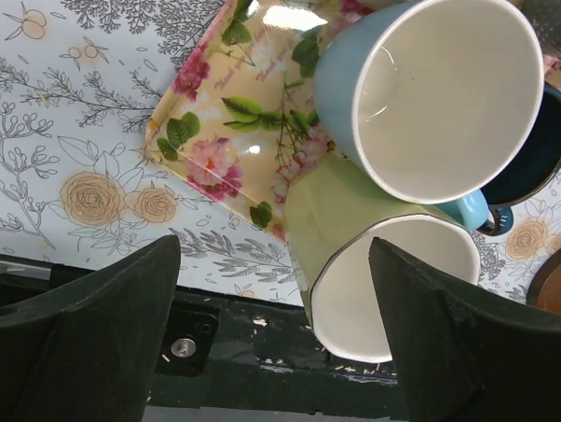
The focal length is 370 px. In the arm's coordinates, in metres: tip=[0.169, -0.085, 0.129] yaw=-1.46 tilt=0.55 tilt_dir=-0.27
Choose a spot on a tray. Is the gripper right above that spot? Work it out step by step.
Tray: at (234, 127)
Where the gripper would land: (241, 169)
Error right in the picture ~ -0.003 m
Error up in the picture ~ 0.028 m
Picture right, in the arm's axes = (cos(yaw), sin(yaw)) = (cos(-1.46), sin(-1.46)) = (0.111, -0.994)
Picture up, in the arm's axes = (-sin(yaw), cos(yaw)) = (0.994, 0.111)
Move = error right * picture right + error up * picture up = -0.003 * (0.111, -0.994) + 0.028 * (0.994, 0.111) = (0.027, 0.006) m
New position = tip + move = (0.169, -0.085) + (0.027, 0.006) = (0.196, -0.079) m
Length of the move = sqrt(0.027**2 + 0.006**2) = 0.028 m
Lined up (within 0.02 m)? 0.028 >= 0.02, so no
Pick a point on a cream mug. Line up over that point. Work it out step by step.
Cream mug: at (337, 209)
Where the gripper would land: (241, 169)
Error right in the picture ~ 0.036 m
Error up in the picture ~ 0.003 m
Picture right, in the arm's axes = (cos(yaw), sin(yaw)) = (cos(-1.46), sin(-1.46)) = (0.111, -0.994)
Picture up, in the arm's axes = (-sin(yaw), cos(yaw)) = (0.994, 0.111)
Move = error right * picture right + error up * picture up = 0.036 * (0.111, -0.994) + 0.003 * (0.994, 0.111) = (0.007, -0.035) m
New position = tip + move = (0.169, -0.085) + (0.007, -0.035) = (0.176, -0.120) m
Length of the move = sqrt(0.007**2 + (-0.035)**2) = 0.036 m
Lined up already (within 0.02 m)? 0.036 >= 0.02, so no
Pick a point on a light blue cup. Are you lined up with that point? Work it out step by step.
Light blue cup: at (431, 150)
Where the gripper would land: (241, 169)
Error right in the picture ~ 0.087 m
Error up in the picture ~ 0.029 m
Picture right, in the arm's axes = (cos(yaw), sin(yaw)) = (cos(-1.46), sin(-1.46)) = (0.111, -0.994)
Picture up, in the arm's axes = (-sin(yaw), cos(yaw)) = (0.994, 0.111)
Move = error right * picture right + error up * picture up = 0.087 * (0.111, -0.994) + 0.029 * (0.994, 0.111) = (0.038, -0.083) m
New position = tip + move = (0.169, -0.085) + (0.038, -0.083) = (0.207, -0.168) m
Length of the move = sqrt(0.038**2 + (-0.083)**2) = 0.091 m
Lined up (within 0.02 m)? 0.091 >= 0.02, so no
